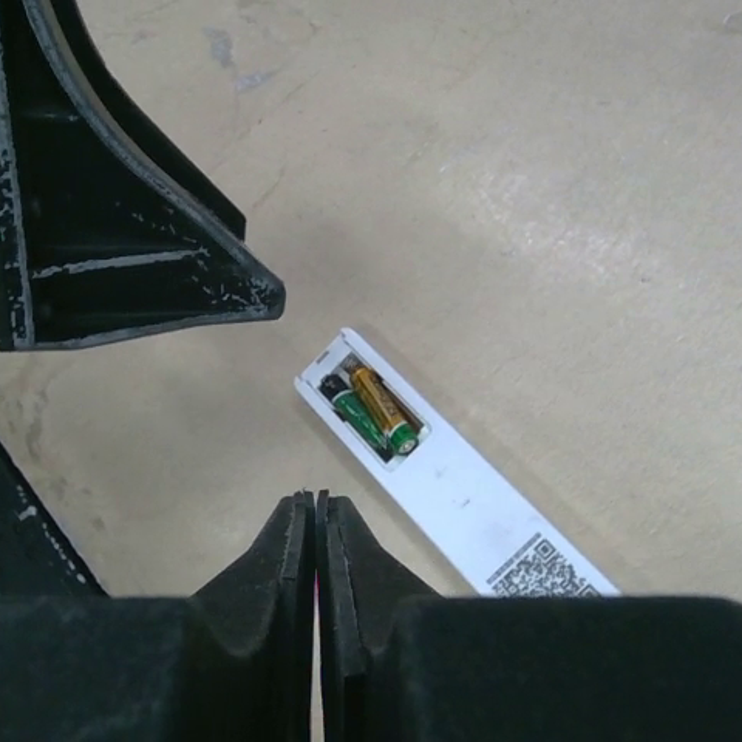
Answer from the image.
[request] In gripper-forward terms, how far away is the green battery near <334, 387> from the tips, in m? Round it. Reply in plain English.
[reply] It's 0.11 m.
